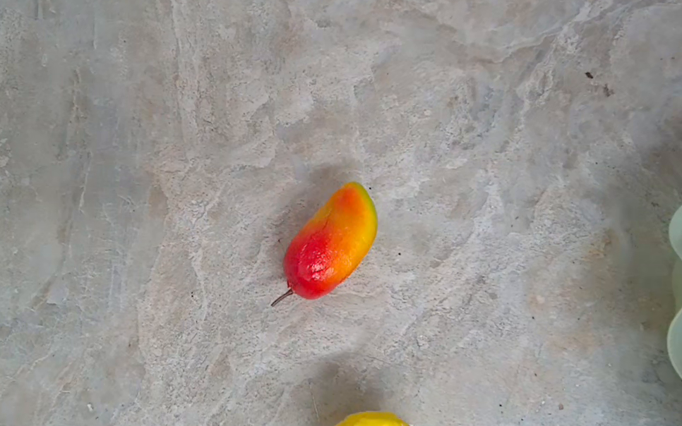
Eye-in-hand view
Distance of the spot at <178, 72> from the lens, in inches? 14.1 in
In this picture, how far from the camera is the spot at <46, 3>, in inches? 13.9 in
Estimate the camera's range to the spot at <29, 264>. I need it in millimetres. 311 mm
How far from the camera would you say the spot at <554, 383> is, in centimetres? 36.2 cm
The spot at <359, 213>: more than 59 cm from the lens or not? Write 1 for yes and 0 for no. 0
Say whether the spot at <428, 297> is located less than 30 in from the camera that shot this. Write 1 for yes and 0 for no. 1
